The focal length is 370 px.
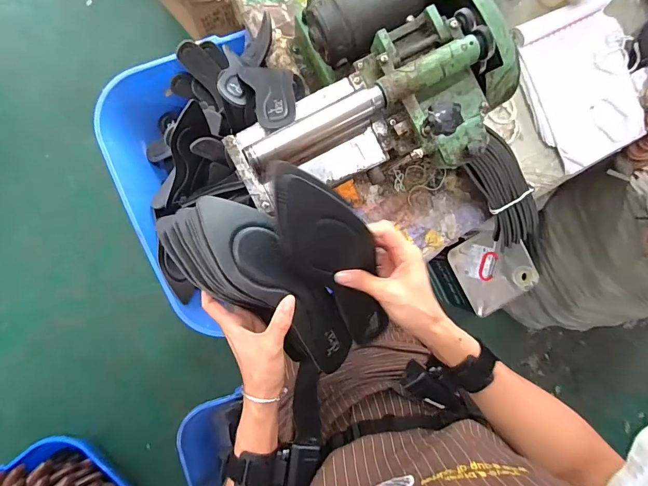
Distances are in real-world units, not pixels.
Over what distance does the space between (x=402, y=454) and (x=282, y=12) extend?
72.8 centimetres

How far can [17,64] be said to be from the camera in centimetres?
123.7

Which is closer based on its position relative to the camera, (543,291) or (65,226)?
(543,291)

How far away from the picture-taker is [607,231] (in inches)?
35.61

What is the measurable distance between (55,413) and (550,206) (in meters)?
1.752

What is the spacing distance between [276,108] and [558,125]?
0.596 m

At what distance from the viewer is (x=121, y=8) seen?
1.275 m

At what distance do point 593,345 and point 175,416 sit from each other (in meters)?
1.667

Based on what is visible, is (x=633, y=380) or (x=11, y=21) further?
(x=633, y=380)

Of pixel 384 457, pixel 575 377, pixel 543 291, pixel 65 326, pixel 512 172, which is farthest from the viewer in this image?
pixel 575 377

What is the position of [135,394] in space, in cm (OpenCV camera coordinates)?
(-69.3, 55.7, 135.5)

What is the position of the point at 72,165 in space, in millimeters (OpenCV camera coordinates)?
(-903, -279, 1323)

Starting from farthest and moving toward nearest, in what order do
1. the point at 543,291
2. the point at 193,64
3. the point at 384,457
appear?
the point at 543,291, the point at 193,64, the point at 384,457

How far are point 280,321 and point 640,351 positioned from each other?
1.831 meters

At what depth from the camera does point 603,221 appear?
93.1 cm

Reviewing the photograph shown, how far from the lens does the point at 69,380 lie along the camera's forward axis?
1310mm

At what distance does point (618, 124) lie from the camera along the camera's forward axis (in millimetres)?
758

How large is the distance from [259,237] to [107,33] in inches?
53.58

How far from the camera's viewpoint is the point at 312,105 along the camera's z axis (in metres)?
0.478

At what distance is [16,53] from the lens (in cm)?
122.5

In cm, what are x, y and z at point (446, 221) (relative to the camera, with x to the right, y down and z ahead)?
(24.3, -4.2, 72.7)

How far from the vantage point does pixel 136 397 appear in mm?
1352

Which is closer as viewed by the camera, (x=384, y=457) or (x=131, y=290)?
(x=384, y=457)
